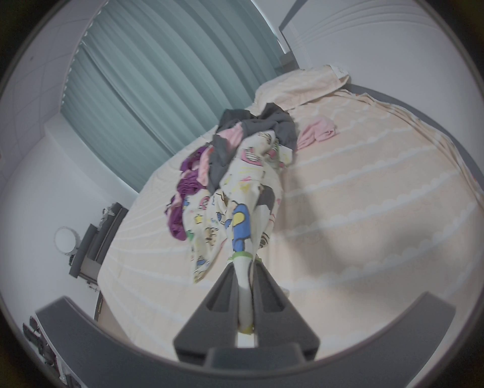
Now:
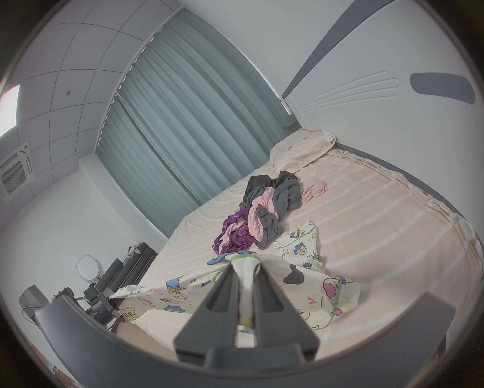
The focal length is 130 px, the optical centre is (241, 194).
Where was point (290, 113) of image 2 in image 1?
[286, 51]
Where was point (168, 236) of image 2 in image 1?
[142, 194]
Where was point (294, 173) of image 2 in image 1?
[286, 111]
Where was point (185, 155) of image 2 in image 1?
[153, 98]
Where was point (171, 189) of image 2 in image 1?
[139, 140]
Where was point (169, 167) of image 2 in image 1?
[135, 114]
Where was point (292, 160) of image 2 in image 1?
[284, 94]
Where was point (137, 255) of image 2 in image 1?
[111, 217]
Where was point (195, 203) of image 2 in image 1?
[167, 155]
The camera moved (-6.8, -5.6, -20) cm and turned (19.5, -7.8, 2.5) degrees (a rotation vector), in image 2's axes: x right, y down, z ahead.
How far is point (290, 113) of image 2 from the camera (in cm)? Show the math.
In image 1: (286, 51)
Lens distortion: too large to triangulate
Estimated depth ≈ 129.8 cm
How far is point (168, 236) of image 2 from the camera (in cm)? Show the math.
In image 1: (142, 194)
Lens distortion: too large to triangulate
Estimated depth ≈ 269.9 cm
